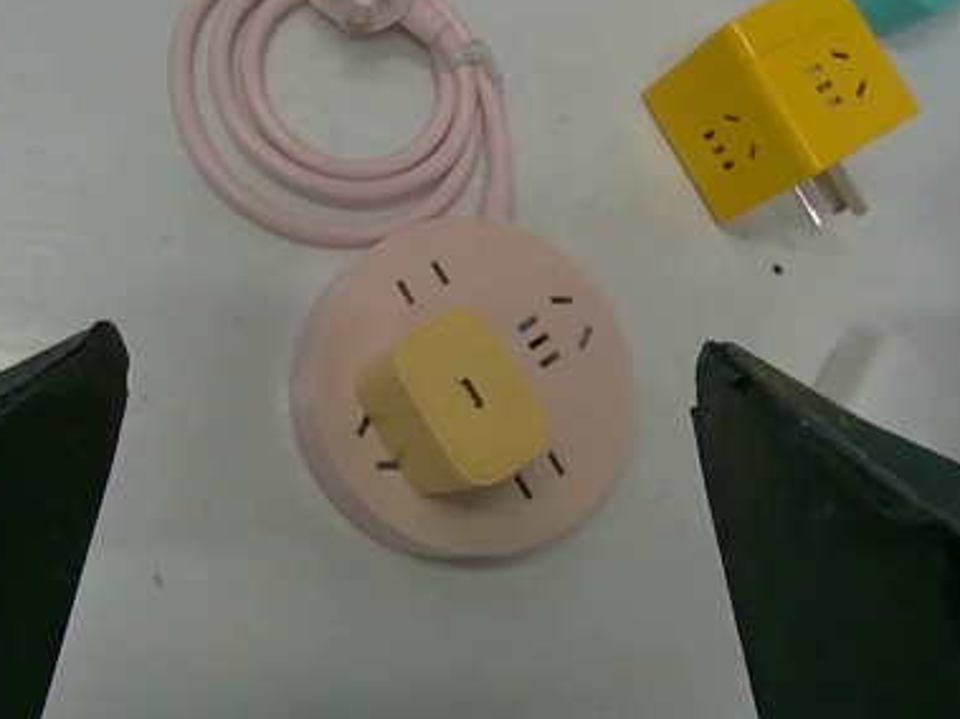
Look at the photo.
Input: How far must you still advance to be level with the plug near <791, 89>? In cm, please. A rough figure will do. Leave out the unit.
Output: 16
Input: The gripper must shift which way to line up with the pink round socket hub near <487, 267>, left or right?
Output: right
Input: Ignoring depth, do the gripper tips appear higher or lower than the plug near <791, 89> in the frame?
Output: lower
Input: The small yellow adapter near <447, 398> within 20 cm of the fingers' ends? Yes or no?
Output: yes
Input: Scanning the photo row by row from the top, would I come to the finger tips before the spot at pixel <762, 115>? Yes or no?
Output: no
